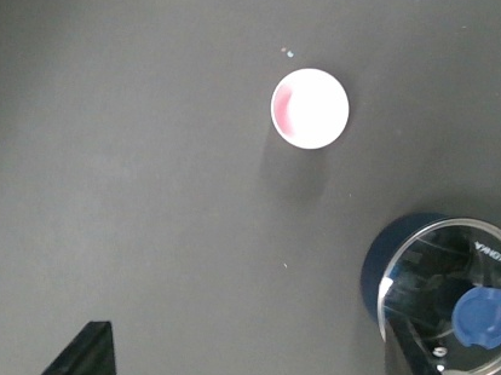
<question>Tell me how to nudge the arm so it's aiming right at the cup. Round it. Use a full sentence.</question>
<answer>The sideways and vertical offset from the gripper's axis to the cup is 4 cm right and 10 cm up.</answer>
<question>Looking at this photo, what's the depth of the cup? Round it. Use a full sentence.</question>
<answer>The cup sits 45 cm from the camera.</answer>
